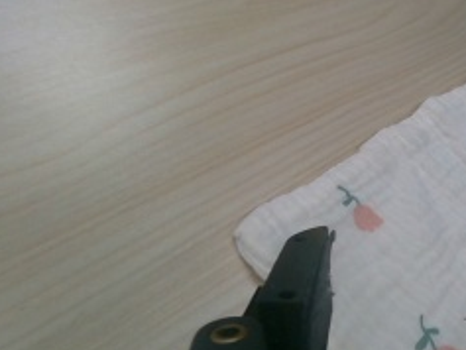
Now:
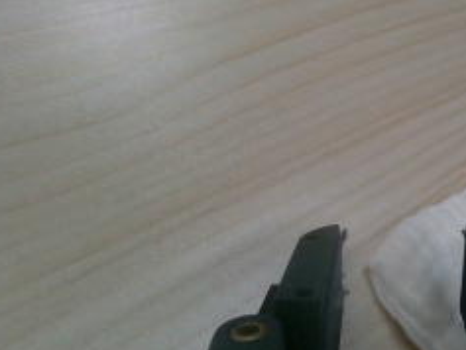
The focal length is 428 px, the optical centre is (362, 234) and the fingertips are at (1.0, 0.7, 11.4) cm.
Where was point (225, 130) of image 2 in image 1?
[137, 158]
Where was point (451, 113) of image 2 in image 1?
[304, 132]
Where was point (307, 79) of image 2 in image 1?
[199, 119]
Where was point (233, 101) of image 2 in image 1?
[143, 139]
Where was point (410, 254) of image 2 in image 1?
[261, 224]
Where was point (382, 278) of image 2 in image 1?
[242, 242]
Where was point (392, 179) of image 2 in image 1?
[256, 180]
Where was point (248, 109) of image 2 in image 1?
[155, 143]
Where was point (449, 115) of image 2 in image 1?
[302, 133]
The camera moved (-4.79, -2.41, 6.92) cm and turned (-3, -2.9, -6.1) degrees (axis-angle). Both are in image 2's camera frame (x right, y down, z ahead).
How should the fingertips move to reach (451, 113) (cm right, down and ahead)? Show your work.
Same point in image 1: (304, 132)
Lens distortion: small
With the camera's turn undone = (304, 132) rotated by (3, 2.9, 6.1) degrees = (338, 104)
Disparity in x = 338 − 451 = -113 px
Pixels from centre = 338 − 362 = -24 px
Depth = (focal length × move right − pixels from centre × move ahead) / disparity = (428 × (-4.79) − (-24) × 6.92) / (-113) = (-2050.12 − (-166.08)) / (-113) = -1884.04 / (-113) = 16.7 cm
Right of the camera = (x − centre x) × depth / focal length = (451 − 362) × 16.7 / 428 = 3.5 cm
Down from the camera = (y − centre y) × depth / focal length = (113 − 234) × 16.7 / 428 = -4.7 cm
Offset = (right, down, depth) − fingertips = (3.5, -4.7, 16.7) − (1.0, 0.7, 11.4) = (2.5, -5.4, 5.3) cm
Would the fingertips close on that exact spot? no
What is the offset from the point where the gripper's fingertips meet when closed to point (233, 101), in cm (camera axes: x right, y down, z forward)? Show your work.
Same point in image 1: (143, 139)
Lens distortion: small
With the camera's turn undone = (143, 139) rotated by (3, 2.9, 6.1) degrees = (179, 96)
Disparity in x = 179 − 233 = -54 px
Pixels from centre = 179 − 362 = -183 px
Depth = (focal length × move right − pixels from centre × move ahead) / disparity = (428 × (-4.79) − (-183) × 6.92) / (-54) = (-2050.12 − (-1266.36)) / (-54) = -783.76 / (-54) = 14.5 cm
Right of the camera = (x − centre x) × depth / focal length = (233 − 362) × 14.5 / 428 = -4.4 cm
Down from the camera = (y − centre y) × depth / focal length = (101 − 234) × 14.5 / 428 = -4.5 cm
Offset = (right, down, depth) − fingertips = (-4.4, -4.5, 14.5) − (1.0, 0.7, 11.4) = (-5.4, -5.2, 3.1) cm
Would the fingertips close on that exact spot? no
